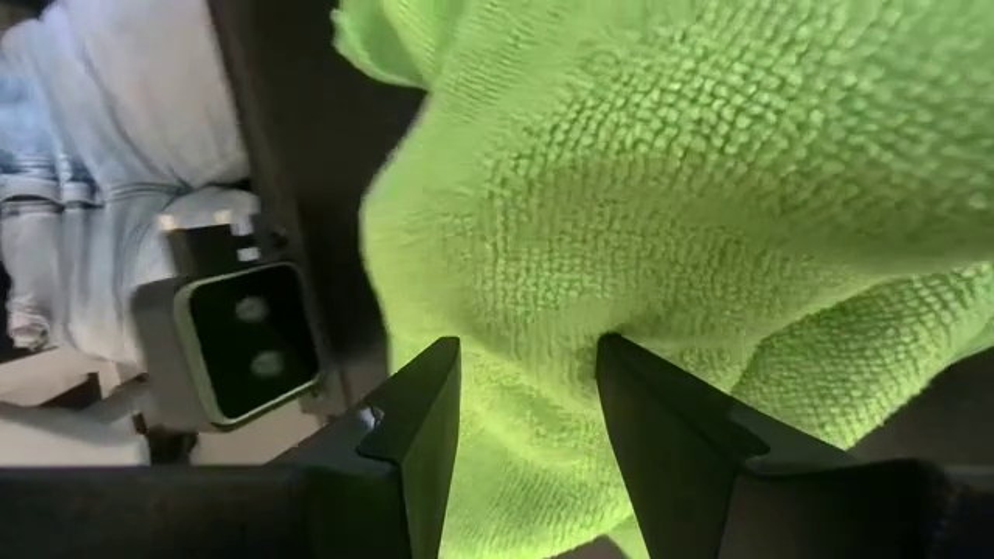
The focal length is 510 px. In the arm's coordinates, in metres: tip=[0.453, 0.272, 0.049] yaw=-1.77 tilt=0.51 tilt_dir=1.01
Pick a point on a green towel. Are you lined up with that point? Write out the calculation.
Green towel: pixel (688, 173)
Going straight down, the gripper lands at: (545, 363)
Offset right in the image ≈ 0.028 m
Offset up in the image ≈ 0.039 m
Image right, in the arm's axes = (cos(yaw), sin(yaw)) = (cos(-1.77), sin(-1.77)) = (-0.198, -0.980)
Image up, in the arm's axes = (-sin(yaw), cos(yaw)) = (0.980, -0.198)
Move = offset right * image right + offset up * image up = 0.028 * (-0.198, -0.980) + 0.039 * (0.980, -0.198) = (0.033, -0.035) m
New position = tip + move = (0.453, 0.272) + (0.033, -0.035) = (0.486, 0.237) m
Length of the move = sqrt(0.033^2 + (-0.035)^2) = 0.048 m
Lined up (within 0.02 m)? 0.048 >= 0.02, so no
